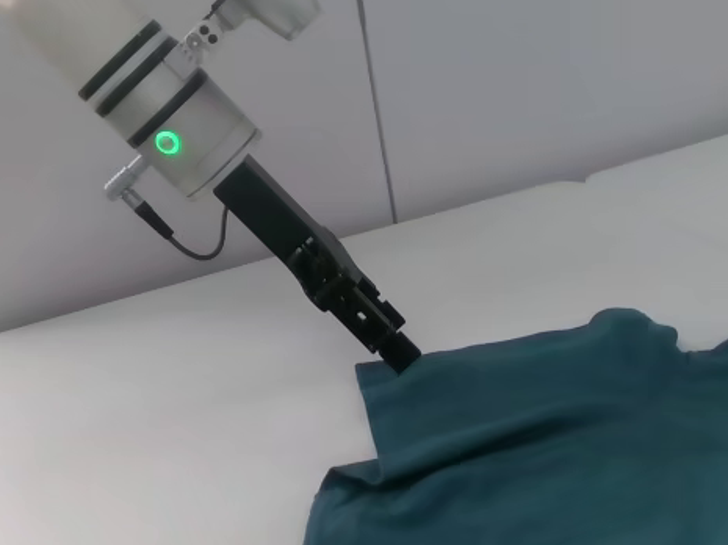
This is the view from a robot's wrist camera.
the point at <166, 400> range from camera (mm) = 635
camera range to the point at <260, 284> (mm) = 790
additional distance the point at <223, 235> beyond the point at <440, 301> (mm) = 127
